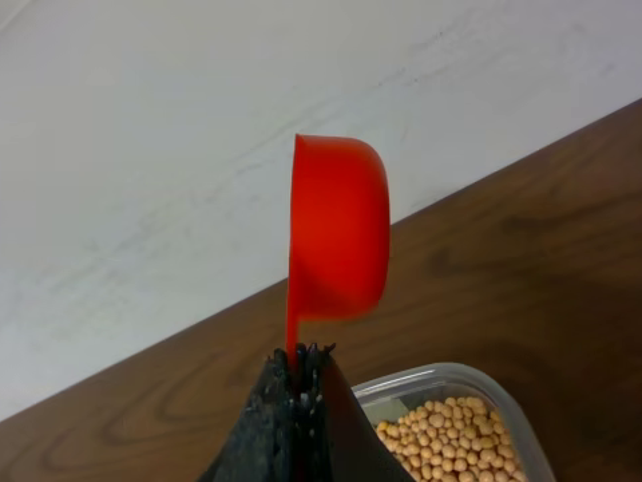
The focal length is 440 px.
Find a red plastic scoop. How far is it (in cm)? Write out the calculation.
Position in the image: (339, 198)
Edge pixels: (290, 244), (388, 247)
Apparent span = √((388 − 290)² + (247 − 244)²) = 98 px
True span ≈ 2.2 cm
Depth = focal length × true span ÷ apparent span = 440 × 2.2 ÷ 98 = 9.9 cm
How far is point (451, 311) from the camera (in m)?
0.361
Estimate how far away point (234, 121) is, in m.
0.399
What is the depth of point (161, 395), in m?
0.502
